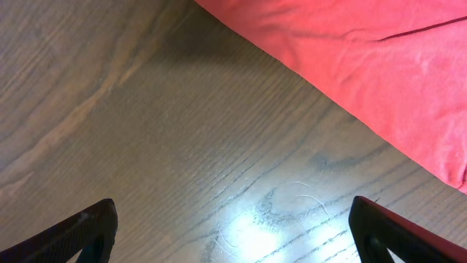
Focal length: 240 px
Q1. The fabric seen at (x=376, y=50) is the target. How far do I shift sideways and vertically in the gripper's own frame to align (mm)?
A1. right: 130, up: 49

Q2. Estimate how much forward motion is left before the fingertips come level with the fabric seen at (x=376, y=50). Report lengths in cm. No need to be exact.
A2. 15

